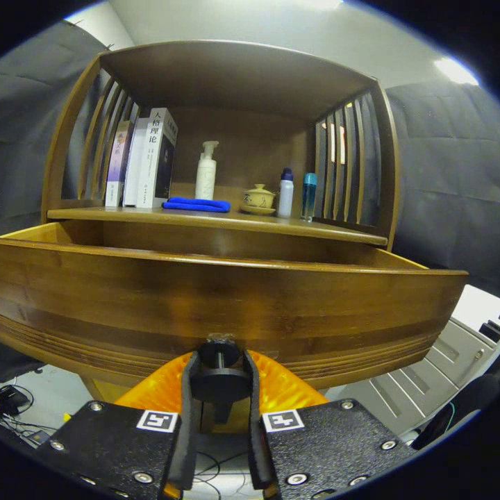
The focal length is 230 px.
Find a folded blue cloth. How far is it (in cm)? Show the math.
Position in the image: (195, 204)
Opposite edges: (164, 202), (230, 207)
Apparent size = √((230 − 164)² + (207 − 202)²) = 66 px
Real size ≈ 14.3 cm
Distance from the camera = focal length × real size ÷ apparent size = 230 × 14.3 ÷ 66 = 49.8 cm
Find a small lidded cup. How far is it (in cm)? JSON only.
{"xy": [258, 198], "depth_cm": 50.2}
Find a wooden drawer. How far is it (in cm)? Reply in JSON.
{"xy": [214, 299], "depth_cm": 13.4}
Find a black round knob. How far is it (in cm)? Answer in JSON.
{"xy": [219, 378], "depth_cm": 10.8}
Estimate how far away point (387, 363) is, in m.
0.157
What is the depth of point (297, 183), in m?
0.612
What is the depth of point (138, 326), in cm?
13.9
